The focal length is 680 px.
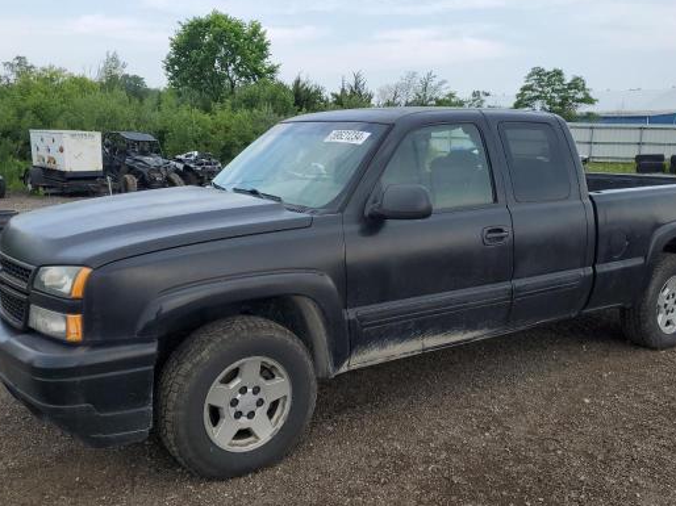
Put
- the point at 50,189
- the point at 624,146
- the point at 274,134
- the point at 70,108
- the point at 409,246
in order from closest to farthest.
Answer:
the point at 409,246, the point at 274,134, the point at 50,189, the point at 70,108, the point at 624,146

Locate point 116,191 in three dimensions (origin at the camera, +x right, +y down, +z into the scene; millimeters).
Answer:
(-5704, -1589, 17772)

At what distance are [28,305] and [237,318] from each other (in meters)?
0.95

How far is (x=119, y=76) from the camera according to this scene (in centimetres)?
4645

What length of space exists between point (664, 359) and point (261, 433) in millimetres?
3320

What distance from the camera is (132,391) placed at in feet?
9.84

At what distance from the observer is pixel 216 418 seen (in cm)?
332

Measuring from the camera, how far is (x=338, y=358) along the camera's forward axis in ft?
11.9

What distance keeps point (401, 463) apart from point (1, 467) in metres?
2.04

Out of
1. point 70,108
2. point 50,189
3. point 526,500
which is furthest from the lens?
point 70,108

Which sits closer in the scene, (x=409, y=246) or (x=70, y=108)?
(x=409, y=246)

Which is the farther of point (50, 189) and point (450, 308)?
point (50, 189)

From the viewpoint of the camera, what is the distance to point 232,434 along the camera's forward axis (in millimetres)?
3286

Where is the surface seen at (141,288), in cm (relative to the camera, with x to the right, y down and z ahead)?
(-85, 15, 296)

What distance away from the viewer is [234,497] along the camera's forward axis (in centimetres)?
319

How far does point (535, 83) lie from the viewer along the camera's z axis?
199 feet

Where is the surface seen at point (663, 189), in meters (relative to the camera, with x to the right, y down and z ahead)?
(2.43, -0.47, 5.04)

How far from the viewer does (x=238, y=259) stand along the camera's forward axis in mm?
3206

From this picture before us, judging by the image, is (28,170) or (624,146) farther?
(624,146)

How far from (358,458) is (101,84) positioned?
39.2m

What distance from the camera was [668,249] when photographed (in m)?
5.35

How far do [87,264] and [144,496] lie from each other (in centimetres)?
115

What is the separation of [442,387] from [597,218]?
1552 millimetres
